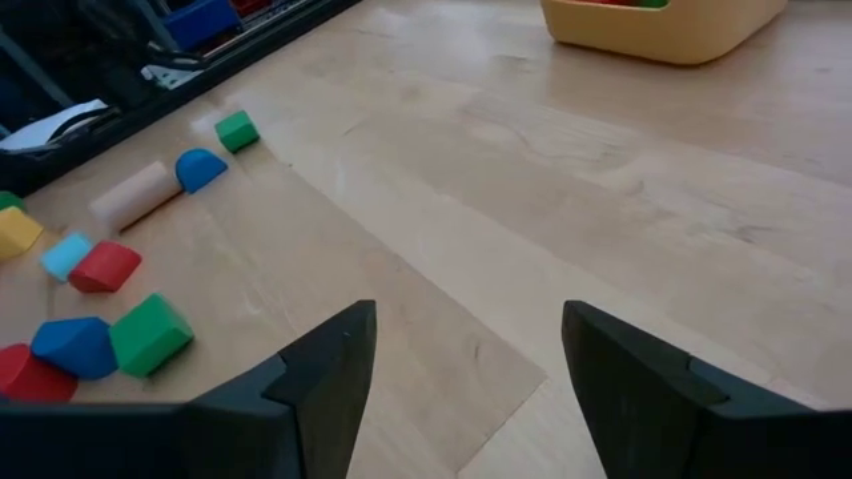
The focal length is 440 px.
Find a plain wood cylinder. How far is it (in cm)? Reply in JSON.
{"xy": [143, 192], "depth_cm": 34.1}
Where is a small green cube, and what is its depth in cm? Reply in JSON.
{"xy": [234, 128], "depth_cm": 37.1}
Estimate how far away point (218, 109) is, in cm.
48.2
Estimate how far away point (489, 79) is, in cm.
33.1
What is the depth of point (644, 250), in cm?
18.1
